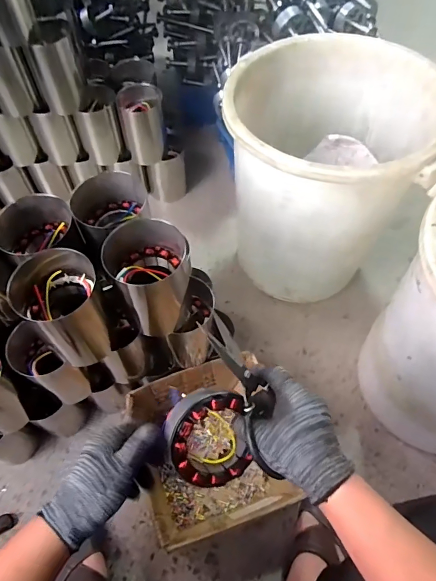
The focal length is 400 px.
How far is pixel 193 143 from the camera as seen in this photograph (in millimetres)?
1350

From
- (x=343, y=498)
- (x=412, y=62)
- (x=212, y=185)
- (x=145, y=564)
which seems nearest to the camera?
(x=343, y=498)

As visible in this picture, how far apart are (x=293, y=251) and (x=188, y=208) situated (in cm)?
49.0

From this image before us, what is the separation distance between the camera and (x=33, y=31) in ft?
2.936

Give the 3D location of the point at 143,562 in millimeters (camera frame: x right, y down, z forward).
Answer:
(-147, 536, 745)

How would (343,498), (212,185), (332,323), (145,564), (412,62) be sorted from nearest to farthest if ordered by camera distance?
(343,498) → (145,564) → (412,62) → (332,323) → (212,185)

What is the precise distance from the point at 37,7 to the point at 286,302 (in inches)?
36.30

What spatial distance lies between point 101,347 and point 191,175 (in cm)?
87.0

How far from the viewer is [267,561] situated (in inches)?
29.72

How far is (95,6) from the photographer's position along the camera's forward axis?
3.757 feet

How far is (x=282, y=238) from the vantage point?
2.803 feet

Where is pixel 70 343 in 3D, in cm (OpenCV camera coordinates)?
(-23.5, 8.4, 61.7)

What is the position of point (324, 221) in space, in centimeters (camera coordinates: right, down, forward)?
(20.2, -13.0, 78.5)

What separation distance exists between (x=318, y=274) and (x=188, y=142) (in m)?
0.694

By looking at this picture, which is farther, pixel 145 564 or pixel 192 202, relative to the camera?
pixel 192 202

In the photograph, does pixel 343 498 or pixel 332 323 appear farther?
pixel 332 323

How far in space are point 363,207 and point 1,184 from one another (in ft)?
3.332

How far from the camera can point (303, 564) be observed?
681 mm

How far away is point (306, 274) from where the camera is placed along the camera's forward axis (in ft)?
3.062

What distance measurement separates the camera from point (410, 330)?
2.184ft

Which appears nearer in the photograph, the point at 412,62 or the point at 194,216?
the point at 412,62

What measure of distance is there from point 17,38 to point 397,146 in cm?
87.3

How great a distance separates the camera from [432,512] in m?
0.426
